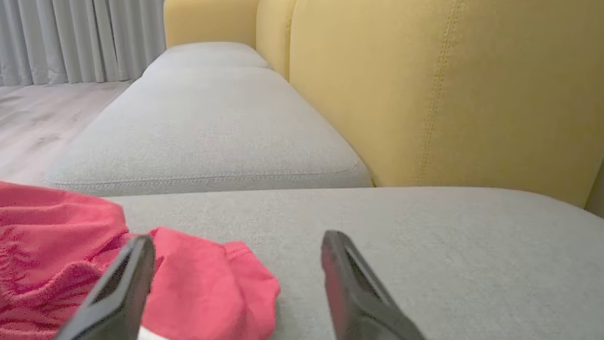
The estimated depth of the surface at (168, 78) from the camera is 1268 millimeters.
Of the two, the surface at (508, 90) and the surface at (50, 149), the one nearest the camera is the surface at (508, 90).
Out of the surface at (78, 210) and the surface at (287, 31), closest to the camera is the surface at (78, 210).
